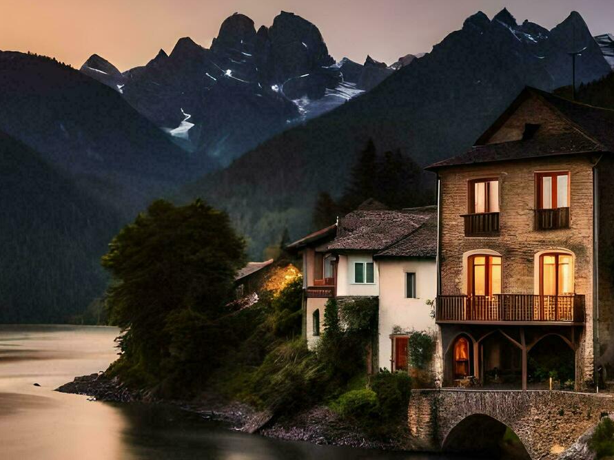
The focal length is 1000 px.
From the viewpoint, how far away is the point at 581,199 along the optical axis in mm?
48259

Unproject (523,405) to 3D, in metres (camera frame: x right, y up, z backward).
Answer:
(9.77, -7.95, -44.82)

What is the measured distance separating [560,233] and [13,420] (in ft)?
136

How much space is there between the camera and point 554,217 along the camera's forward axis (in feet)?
161

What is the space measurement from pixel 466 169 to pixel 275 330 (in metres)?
24.5

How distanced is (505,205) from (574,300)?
6.37 m

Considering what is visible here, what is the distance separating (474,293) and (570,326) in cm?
579

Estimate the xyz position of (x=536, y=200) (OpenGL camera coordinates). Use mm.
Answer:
(11476, 1497, -49892)

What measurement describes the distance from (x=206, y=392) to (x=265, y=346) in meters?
7.21

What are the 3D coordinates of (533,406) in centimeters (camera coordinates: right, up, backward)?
(1013, -789, -4431)

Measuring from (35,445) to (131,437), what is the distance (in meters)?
5.77

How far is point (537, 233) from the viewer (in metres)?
49.7

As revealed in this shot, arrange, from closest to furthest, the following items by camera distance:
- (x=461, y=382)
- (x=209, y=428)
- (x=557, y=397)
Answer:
(x=557, y=397)
(x=461, y=382)
(x=209, y=428)

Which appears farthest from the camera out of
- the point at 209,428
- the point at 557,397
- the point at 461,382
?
the point at 209,428

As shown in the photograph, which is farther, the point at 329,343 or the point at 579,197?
the point at 329,343

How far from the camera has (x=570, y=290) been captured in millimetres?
48427

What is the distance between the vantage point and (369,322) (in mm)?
56440

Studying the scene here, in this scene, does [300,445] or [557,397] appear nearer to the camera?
[557,397]

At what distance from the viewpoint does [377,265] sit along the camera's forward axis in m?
56.3

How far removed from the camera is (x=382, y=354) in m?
55.2

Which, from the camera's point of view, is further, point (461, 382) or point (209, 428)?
point (209, 428)

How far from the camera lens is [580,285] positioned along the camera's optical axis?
1880 inches

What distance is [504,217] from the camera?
167 feet
